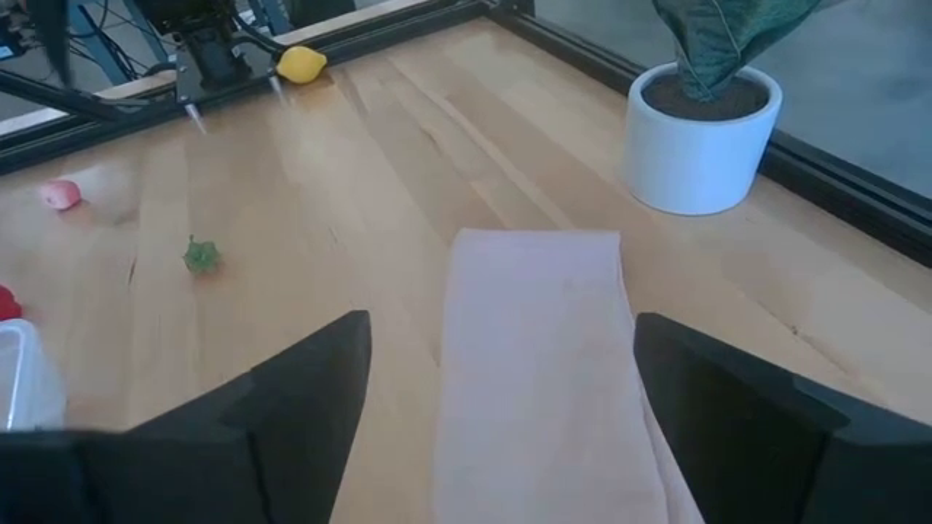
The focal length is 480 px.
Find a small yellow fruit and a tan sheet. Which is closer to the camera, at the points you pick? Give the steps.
Small yellow fruit: at (302, 63), depth ≈ 59.5 cm
Tan sheet: at (551, 456), depth ≈ 23.3 cm
Comparison: 23.3 < 59.5
Answer: tan sheet
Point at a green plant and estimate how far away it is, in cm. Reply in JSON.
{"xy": [725, 29], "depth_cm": 25.9}
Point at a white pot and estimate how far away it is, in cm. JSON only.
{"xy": [690, 159], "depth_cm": 31.0}
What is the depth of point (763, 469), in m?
0.07
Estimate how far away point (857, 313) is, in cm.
26.5
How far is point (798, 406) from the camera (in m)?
0.06
